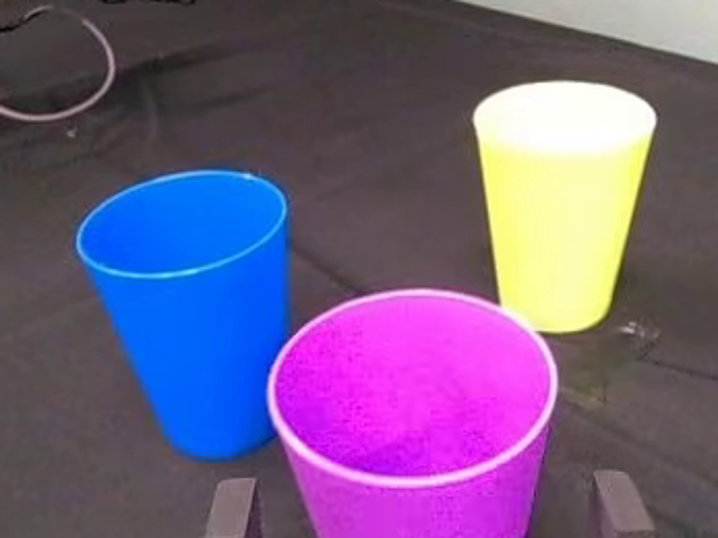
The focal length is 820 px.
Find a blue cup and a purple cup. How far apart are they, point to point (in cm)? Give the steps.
Blue cup: pixel (187, 251), depth ≈ 28.5 cm
Purple cup: pixel (412, 398), depth ≈ 22.0 cm
Gap across the image ≈ 8.5 cm
Depth gap = 28.5 - 22.0 = 6.5 cm
Distance = √(gap across the image² + depth gap²) = √(8.5² + 6.5²) = 10.7 cm
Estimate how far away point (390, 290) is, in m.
0.349
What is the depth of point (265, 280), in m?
0.240
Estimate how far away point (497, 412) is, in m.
0.210
